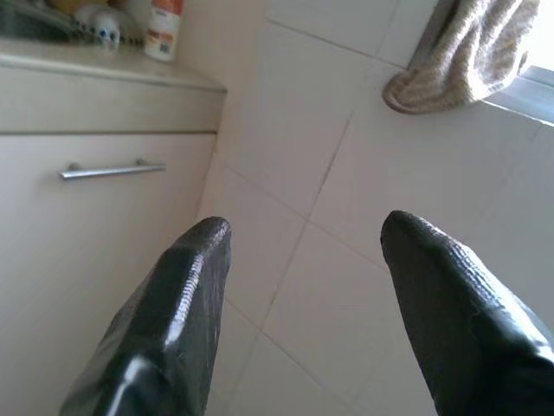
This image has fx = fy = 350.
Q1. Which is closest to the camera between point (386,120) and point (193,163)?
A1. point (386,120)

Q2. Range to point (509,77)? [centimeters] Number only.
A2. 38

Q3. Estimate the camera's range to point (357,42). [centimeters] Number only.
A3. 44

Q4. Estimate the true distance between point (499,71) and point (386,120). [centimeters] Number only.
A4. 13

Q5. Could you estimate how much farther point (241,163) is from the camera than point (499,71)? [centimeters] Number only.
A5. 22

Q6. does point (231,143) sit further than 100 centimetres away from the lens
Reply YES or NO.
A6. NO

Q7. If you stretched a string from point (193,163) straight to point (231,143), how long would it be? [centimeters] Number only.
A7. 8

